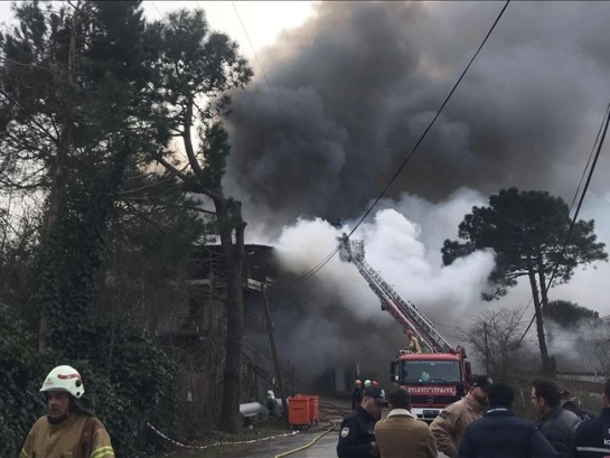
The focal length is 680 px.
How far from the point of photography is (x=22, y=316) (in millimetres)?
12779

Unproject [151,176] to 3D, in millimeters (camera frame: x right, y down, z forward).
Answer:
(-3860, -1323, 16916)

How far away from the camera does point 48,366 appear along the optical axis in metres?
10.5

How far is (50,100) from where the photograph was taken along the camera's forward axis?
14805 millimetres

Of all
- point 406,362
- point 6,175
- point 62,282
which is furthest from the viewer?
point 406,362

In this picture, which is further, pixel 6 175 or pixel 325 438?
pixel 325 438

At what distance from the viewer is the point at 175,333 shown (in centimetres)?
2191

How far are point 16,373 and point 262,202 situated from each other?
24819mm

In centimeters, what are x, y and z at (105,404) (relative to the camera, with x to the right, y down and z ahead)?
(-342, 302, 1152)

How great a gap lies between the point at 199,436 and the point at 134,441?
579 centimetres

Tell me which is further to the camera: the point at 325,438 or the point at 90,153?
the point at 325,438

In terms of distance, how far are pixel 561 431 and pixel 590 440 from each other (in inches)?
22.3

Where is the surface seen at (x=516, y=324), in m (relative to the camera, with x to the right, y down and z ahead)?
(9.60, 4.32, 30.98)

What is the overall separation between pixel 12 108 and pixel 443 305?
2252 centimetres

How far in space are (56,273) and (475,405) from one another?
9.00 m

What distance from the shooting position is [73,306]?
12612 millimetres

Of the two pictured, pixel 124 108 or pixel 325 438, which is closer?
pixel 124 108

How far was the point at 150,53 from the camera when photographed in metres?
16.9

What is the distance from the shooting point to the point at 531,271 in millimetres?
30823

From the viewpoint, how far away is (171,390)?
592 inches

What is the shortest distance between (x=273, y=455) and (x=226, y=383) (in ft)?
20.3

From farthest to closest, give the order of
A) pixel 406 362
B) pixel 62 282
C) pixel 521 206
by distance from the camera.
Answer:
pixel 521 206, pixel 406 362, pixel 62 282

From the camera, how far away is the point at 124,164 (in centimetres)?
1390
